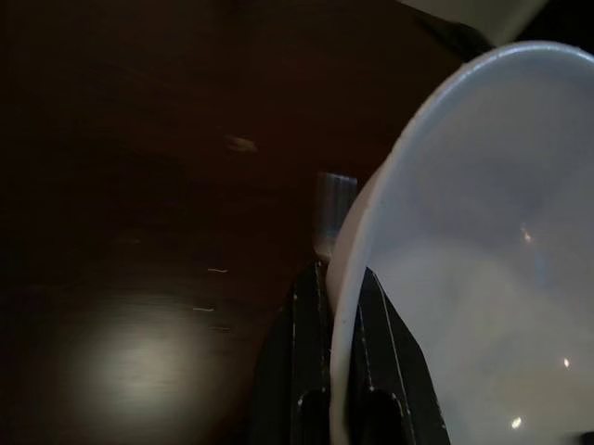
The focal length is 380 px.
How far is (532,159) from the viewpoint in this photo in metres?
0.125

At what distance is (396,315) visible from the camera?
7.4 cm

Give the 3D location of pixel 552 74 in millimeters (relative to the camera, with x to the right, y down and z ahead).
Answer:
(62, -36, 91)

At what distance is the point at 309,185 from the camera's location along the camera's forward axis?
0.282m

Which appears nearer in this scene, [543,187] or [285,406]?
[285,406]

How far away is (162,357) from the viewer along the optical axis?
17.4 cm

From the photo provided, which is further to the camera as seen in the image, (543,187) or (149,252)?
(149,252)

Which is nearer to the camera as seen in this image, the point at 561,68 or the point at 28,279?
the point at 561,68

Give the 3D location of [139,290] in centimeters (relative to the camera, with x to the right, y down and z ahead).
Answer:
(-7.8, 3.5, 18.8)

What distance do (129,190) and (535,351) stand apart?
8.35 inches

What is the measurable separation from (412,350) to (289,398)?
0.95 inches

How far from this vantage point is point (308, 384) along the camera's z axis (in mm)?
63

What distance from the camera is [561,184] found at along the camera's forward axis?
0.432ft

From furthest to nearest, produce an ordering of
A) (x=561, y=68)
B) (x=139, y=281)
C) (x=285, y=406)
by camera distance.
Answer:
(x=139, y=281), (x=561, y=68), (x=285, y=406)

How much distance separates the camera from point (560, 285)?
0.467ft

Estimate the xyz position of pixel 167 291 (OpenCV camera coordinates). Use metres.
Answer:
(-0.066, 0.036, 0.193)

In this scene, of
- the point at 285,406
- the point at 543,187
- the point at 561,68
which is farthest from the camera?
the point at 543,187

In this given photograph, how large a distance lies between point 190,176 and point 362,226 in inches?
7.46

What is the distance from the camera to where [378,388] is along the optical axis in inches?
2.45

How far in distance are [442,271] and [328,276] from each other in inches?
2.51

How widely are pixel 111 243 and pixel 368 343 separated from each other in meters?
0.168

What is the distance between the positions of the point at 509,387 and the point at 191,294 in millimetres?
147

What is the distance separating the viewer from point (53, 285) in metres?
0.174
